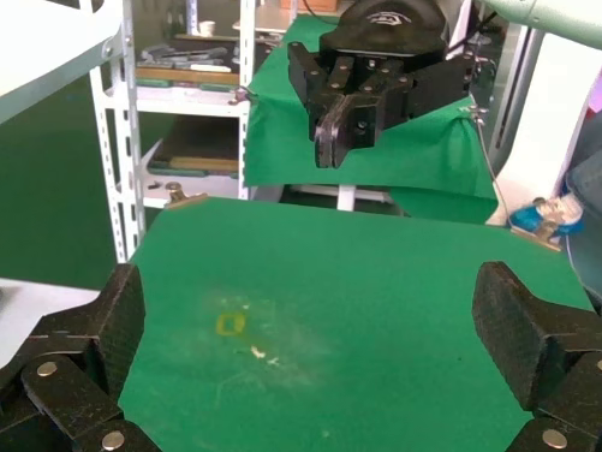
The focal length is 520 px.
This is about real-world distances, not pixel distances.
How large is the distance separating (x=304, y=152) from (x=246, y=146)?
164 millimetres

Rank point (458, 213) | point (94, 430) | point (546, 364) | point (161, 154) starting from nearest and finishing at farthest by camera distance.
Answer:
point (94, 430) < point (546, 364) < point (458, 213) < point (161, 154)

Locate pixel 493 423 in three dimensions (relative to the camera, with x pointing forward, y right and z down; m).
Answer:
(0.518, 0.189, 0.195)

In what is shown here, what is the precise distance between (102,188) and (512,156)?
1847 millimetres

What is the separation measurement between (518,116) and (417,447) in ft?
5.445

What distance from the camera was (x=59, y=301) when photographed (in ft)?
2.500

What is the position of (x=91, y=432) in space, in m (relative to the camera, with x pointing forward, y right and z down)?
(0.087, -0.036, 0.036)

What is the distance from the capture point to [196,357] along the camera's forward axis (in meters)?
0.549

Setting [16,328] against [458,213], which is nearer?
[16,328]

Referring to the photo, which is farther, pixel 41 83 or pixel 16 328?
pixel 16 328

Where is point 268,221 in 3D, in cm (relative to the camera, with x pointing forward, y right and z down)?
(78.6, -5.0, -0.6)

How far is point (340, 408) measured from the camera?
51.5 centimetres

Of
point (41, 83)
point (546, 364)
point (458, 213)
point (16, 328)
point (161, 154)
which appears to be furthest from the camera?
point (161, 154)

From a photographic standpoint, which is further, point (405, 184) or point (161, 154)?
point (161, 154)

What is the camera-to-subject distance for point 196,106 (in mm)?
1613

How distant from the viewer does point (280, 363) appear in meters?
0.556

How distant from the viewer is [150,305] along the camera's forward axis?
1.994ft

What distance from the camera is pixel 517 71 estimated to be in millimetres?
1831

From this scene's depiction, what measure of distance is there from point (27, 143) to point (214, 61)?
1670 mm

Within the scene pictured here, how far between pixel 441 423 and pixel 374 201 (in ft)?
4.925

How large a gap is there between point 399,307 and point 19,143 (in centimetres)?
286.0

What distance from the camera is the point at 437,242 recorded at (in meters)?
0.783

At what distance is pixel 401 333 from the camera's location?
2.011ft
